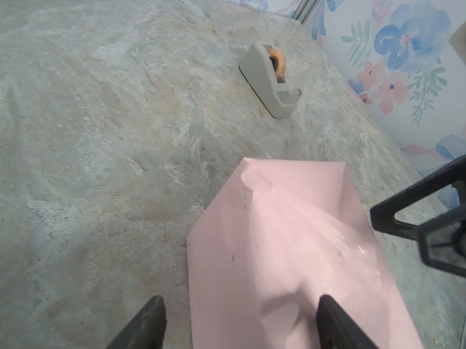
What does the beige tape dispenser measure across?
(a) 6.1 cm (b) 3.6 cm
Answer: (a) 6.1 cm
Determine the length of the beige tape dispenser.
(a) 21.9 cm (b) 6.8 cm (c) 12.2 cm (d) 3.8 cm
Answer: (c) 12.2 cm
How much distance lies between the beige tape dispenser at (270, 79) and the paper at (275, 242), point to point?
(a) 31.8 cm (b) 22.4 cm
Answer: (a) 31.8 cm
